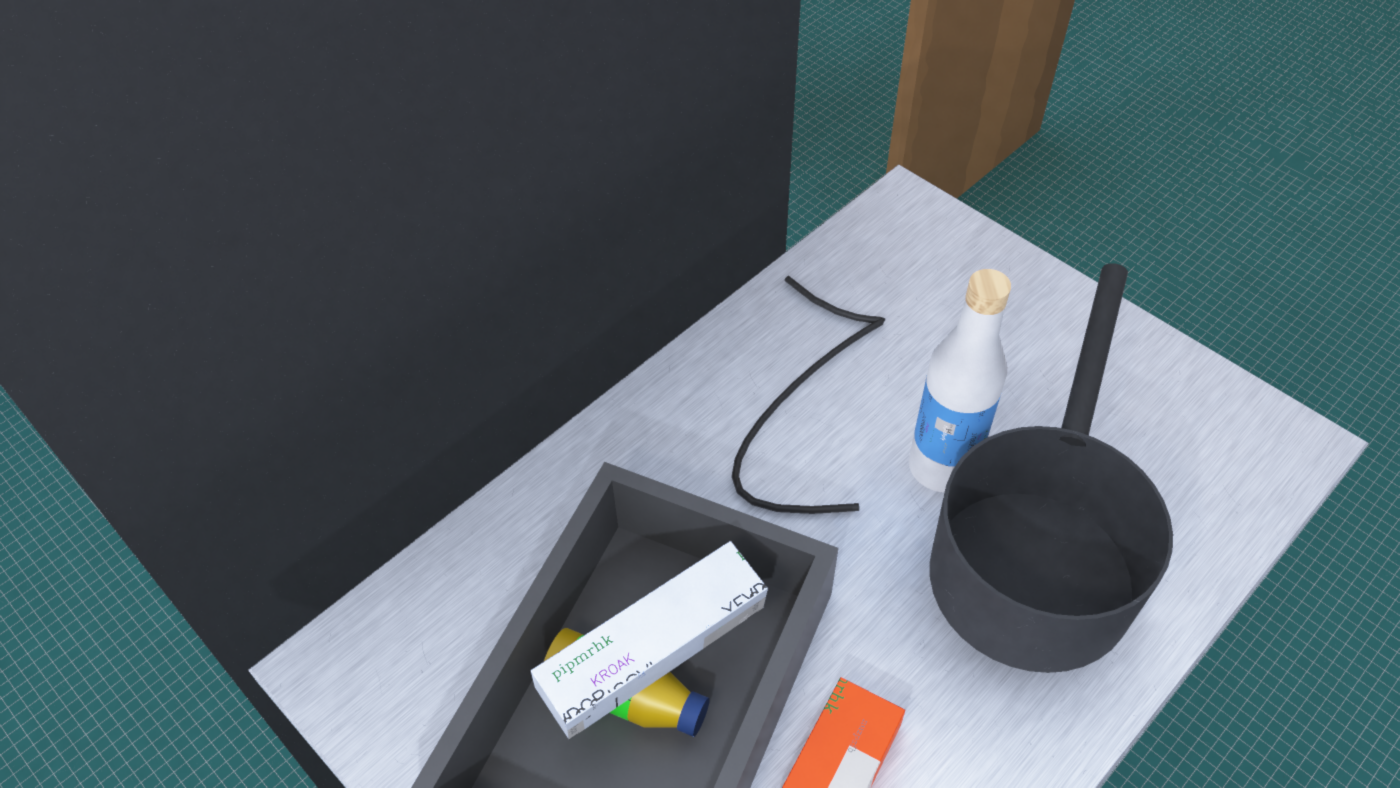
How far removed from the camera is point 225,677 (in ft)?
5.695

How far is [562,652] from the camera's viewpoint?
831mm

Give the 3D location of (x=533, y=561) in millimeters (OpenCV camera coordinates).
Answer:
(-138, 139, 986)

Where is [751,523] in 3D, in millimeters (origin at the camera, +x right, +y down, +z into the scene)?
(40, 100, 918)

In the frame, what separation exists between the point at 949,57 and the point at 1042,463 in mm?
1157

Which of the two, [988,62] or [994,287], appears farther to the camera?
[988,62]

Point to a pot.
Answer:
(1052, 529)

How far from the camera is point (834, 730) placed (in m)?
0.861

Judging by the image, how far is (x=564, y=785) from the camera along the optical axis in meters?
0.868

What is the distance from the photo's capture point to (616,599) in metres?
0.960

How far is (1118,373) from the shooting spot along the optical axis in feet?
3.599

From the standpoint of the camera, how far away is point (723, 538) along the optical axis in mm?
939

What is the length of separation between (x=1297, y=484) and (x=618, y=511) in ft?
1.914

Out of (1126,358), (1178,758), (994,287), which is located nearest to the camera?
(994,287)

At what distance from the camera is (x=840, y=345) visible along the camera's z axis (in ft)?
3.654

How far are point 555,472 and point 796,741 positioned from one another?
1.033ft

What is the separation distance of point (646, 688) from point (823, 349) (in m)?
0.394

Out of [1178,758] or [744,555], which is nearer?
[744,555]
